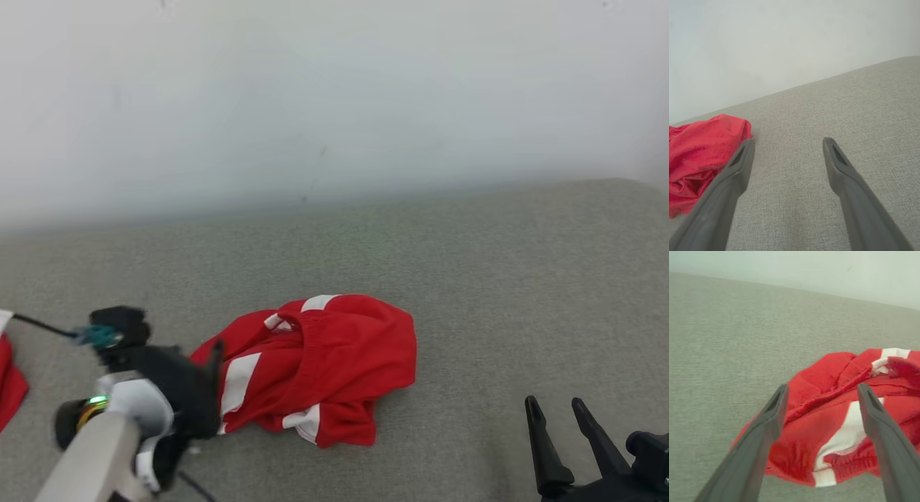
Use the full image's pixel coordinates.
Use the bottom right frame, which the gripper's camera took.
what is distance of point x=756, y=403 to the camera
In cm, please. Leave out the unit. 18.6
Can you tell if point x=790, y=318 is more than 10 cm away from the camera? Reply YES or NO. YES.
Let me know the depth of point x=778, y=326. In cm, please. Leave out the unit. 25.4
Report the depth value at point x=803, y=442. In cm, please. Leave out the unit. 14.9
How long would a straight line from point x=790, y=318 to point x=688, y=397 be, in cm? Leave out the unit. 17.1
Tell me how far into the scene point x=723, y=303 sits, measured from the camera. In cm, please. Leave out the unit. 26.6
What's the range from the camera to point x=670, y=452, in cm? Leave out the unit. 15.6
